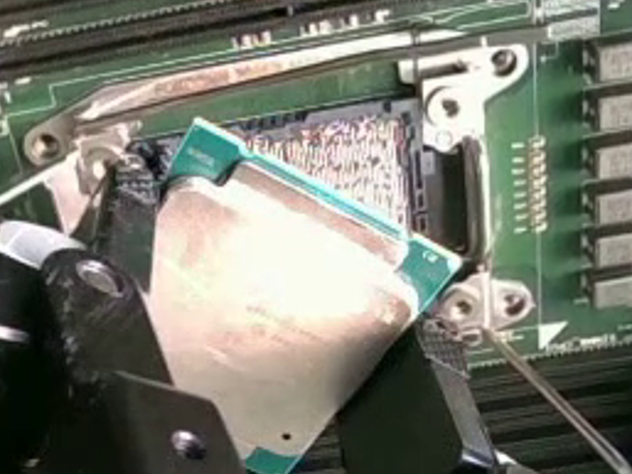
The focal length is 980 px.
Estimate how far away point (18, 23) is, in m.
0.19
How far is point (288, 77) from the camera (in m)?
0.19
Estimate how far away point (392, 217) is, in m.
0.21
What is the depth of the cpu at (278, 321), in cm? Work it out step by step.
Physical size ≈ 3.8 cm
Opposite edges: (151, 253), (370, 371)
Size in pixels = sqrt((370 - 151)^2 + (371 - 253)^2) = 249 px
Depth = focal length * physical size / size in pixels = 980 * 3.8 / 249 = 15.0 cm
